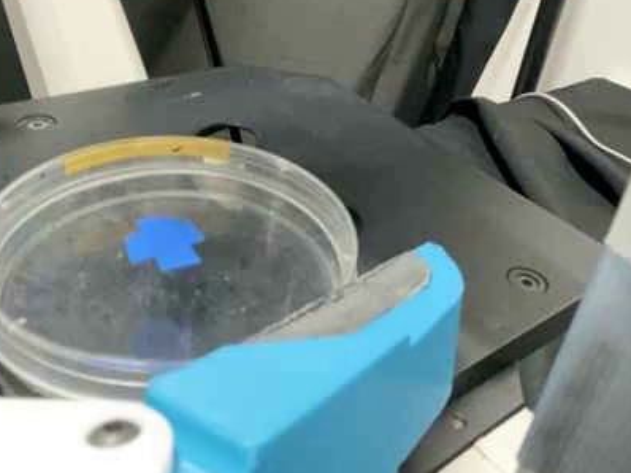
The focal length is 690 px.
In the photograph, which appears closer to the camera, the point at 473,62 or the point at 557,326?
the point at 557,326

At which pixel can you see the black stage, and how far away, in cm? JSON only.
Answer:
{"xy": [465, 221], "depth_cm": 23.7}

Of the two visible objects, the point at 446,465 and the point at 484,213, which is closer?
the point at 446,465

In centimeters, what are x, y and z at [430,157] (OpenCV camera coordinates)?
(4.5, -3.1, 26.9)

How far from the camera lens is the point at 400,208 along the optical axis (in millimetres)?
240

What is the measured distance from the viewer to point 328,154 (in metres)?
0.264

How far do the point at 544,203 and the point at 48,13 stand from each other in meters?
0.485

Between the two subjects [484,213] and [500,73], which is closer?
[484,213]

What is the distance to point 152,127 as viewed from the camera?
266 millimetres

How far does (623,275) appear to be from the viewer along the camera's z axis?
105mm

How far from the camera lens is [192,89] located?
0.298 meters

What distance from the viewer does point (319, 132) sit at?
0.277m

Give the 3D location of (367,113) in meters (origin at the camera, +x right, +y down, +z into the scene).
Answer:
(0.022, -0.053, 0.295)

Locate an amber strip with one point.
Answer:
[149, 148]

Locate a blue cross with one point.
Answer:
(167, 245)

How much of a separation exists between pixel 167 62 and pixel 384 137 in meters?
0.734

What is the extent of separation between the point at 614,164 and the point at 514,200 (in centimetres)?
48.2

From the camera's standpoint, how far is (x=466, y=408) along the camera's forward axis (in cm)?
18.6

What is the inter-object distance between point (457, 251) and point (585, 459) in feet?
0.348

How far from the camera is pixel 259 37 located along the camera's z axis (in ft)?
2.937

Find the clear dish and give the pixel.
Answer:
[86, 284]
